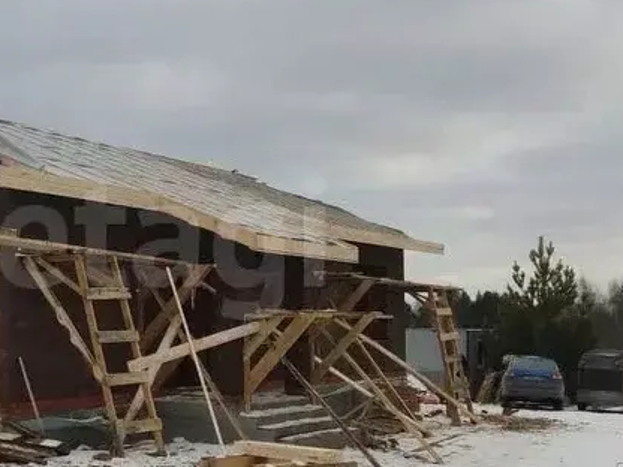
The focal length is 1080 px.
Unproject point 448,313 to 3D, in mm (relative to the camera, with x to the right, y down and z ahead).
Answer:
(2660, 1587, 21797)

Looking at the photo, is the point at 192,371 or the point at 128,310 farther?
the point at 192,371

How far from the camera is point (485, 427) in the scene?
20679 mm

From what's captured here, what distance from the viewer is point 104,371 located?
41.2ft

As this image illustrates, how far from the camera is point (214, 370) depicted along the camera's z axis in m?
16.5

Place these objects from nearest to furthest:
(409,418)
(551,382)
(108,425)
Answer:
(108,425) → (409,418) → (551,382)

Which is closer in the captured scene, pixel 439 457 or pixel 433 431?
pixel 439 457

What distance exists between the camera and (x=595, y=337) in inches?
1195

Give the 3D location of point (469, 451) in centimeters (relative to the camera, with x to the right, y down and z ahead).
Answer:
(235, 329, 1667)

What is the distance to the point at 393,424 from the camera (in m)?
18.7

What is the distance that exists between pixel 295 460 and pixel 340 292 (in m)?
12.1

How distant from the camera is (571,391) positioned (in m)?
29.6

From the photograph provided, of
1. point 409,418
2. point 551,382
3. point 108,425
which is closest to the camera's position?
point 108,425

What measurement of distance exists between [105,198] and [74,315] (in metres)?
1.98

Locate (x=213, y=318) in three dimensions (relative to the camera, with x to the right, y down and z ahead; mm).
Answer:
(-1537, 1325, 16775)

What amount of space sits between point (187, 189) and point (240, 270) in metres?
1.93

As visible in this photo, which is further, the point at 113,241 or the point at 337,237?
the point at 337,237

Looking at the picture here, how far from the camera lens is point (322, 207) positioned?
1021 inches

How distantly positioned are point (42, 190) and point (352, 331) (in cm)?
592

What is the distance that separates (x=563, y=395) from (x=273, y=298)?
37.5ft

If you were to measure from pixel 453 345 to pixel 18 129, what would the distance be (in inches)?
374

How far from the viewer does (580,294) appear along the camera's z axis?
32159 mm

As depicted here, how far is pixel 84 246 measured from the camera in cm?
1419
